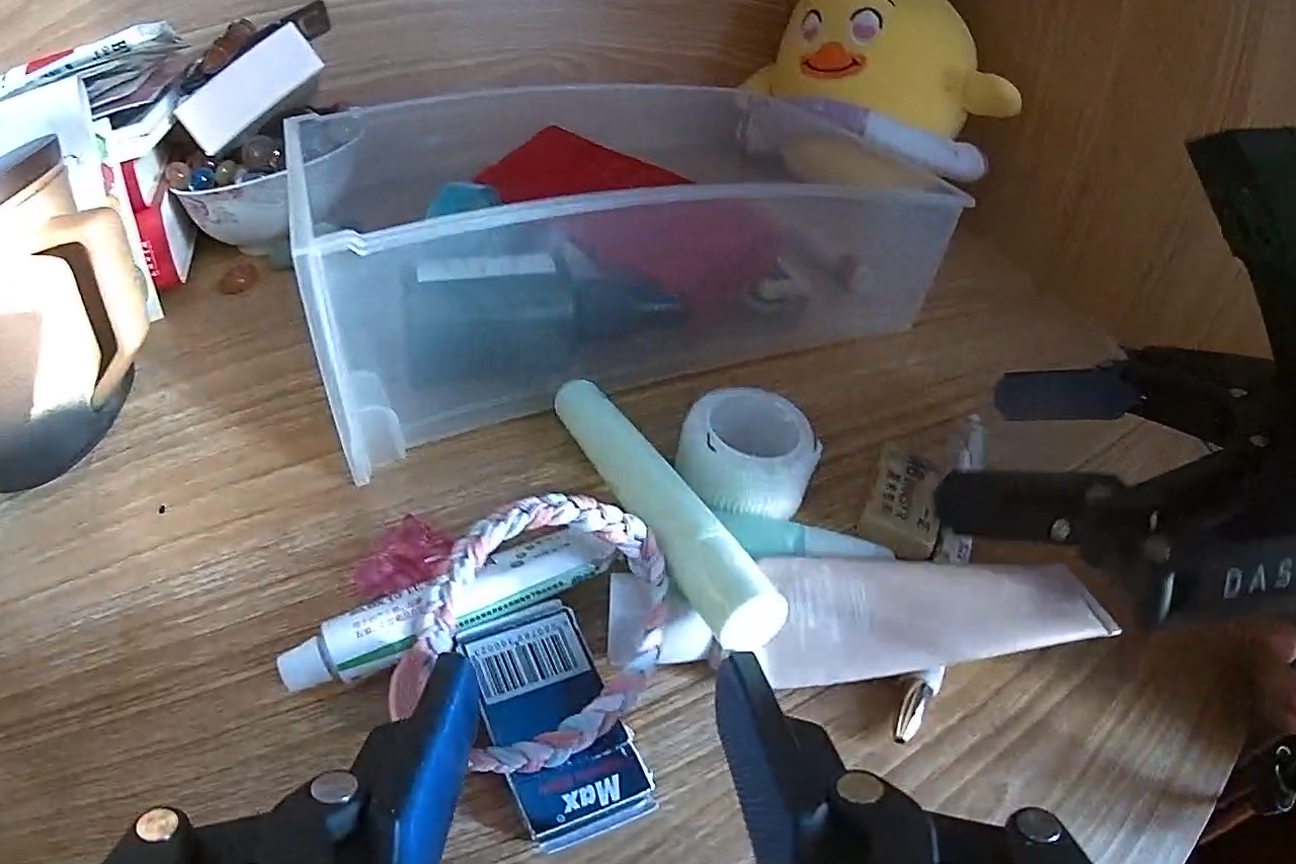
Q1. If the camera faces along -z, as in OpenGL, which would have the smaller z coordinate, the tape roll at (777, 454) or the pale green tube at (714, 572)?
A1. the tape roll

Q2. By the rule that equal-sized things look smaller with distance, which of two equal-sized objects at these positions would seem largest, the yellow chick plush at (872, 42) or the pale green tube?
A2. the pale green tube

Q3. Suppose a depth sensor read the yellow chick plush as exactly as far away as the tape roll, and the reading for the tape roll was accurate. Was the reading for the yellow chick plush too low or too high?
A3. too low

